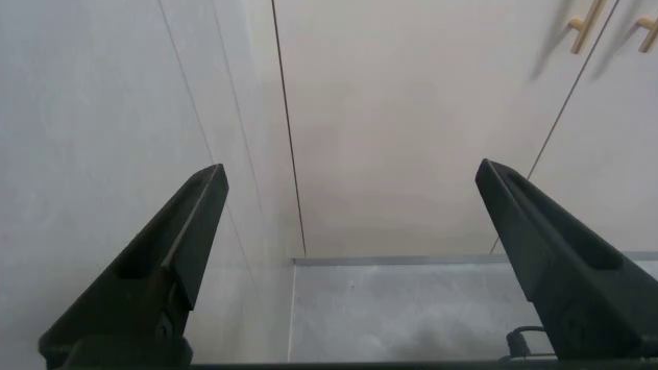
Relative to the camera, the spot at (409, 130) sits at a depth of 50.0 cm.
The distance between the lens and the spot at (201, 27) is 23.5 cm.
Seen from the camera, of the spot at (486, 285) and the spot at (260, 192) the further one is the spot at (486, 285).
The distance from the camera to the spot at (299, 31) comes out to 39.0 cm.
